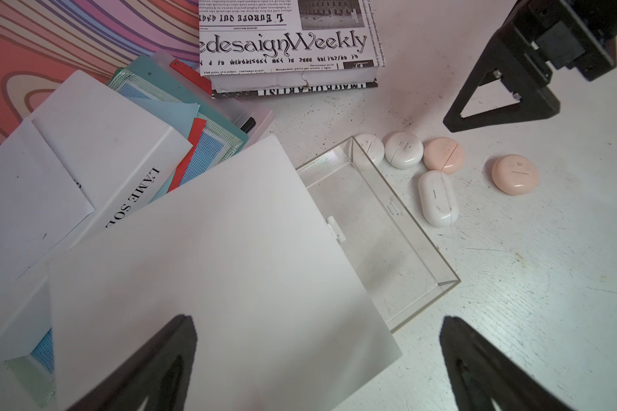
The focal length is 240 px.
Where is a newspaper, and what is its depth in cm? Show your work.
Pixel: (267, 29)
Edges: (199, 31), (376, 29)
Apparent size = sqrt((376 - 199)^2 + (31 - 29)^2) = 177 px
Actual size ≈ 24.8 cm
Depth = focal length * actual size / apparent size = 240 * 24.8 / 177 = 33.6 cm
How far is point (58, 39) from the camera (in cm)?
31.4
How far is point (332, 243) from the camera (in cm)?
14.4
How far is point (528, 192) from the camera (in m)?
0.292
